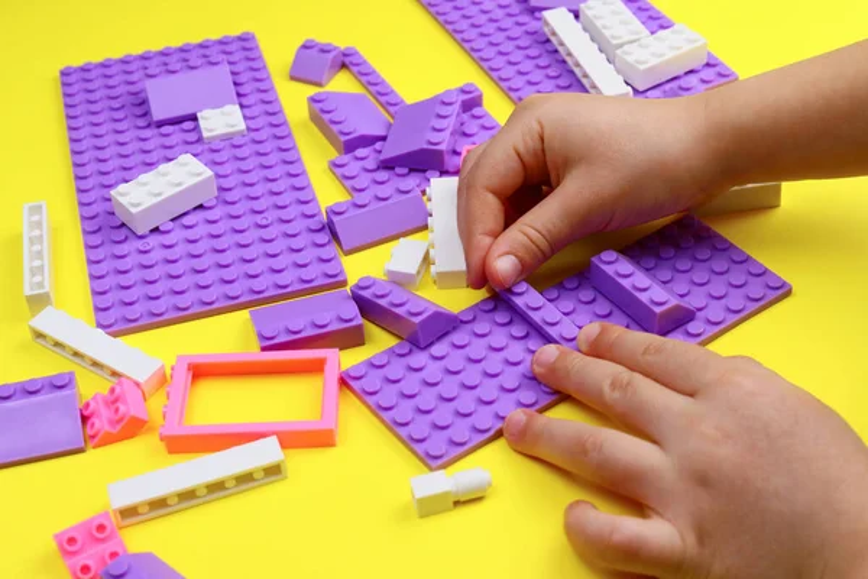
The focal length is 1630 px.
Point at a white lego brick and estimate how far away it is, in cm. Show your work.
Pixel: (197, 481)
Opposite edges: (112, 507), (282, 455)
Size in the image = sqrt((282 - 112)^2 + (507 - 455)^2) = 178 px
Physical size ≈ 4.6 cm
Depth = focal length * physical size / size in the image = 1630 * 4.6 / 178 = 42.1 cm
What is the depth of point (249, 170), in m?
0.52
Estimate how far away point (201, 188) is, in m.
0.51
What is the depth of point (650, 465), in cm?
40.4
